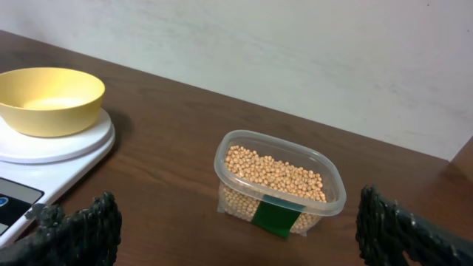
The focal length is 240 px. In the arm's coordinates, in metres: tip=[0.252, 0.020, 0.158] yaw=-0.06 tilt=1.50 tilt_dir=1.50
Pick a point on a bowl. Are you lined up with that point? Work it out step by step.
Bowl: pixel (52, 96)
Going straight down, the gripper lands: below the image
Offset right in the image ≈ -0.239 m
Offset up in the image ≈ 0.243 m
Image right, in the arm's axes = (cos(yaw), sin(yaw)) = (cos(-0.06), sin(-0.06)) = (0.998, -0.060)
Image up, in the arm's axes = (-sin(yaw), cos(yaw)) = (0.060, 0.998)
Move = offset right · image right + offset up · image up = -0.239 · (0.998, -0.060) + 0.243 · (0.060, 0.998) = (-0.224, 0.257) m
Target = tip + move = (0.252, 0.020) + (-0.224, 0.257) = (0.028, 0.277) m
Distance to move = √((-0.224)² + 0.257²) = 0.341 m
Lined up (within 0.02 m)? 0.341 ≥ 0.02, so no
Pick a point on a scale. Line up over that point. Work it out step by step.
Scale: pixel (45, 162)
Going straight down, the gripper lands: below the image
Offset right in the image ≈ -0.188 m
Offset up in the image ≈ 0.148 m
Image right, in the arm's axes = (cos(yaw), sin(yaw)) = (cos(-0.06), sin(-0.06)) = (0.998, -0.060)
Image up, in the arm's axes = (-sin(yaw), cos(yaw)) = (0.060, 0.998)
Move = offset right · image right + offset up · image up = -0.188 · (0.998, -0.060) + 0.148 · (0.060, 0.998) = (-0.179, 0.159) m
Target = tip + move = (0.252, 0.020) + (-0.179, 0.159) = (0.073, 0.179) m
Distance to move = √((-0.179)² + 0.159²) = 0.239 m
Lined up before the move (within 0.02 m)? 0.239 ≥ 0.02, so no
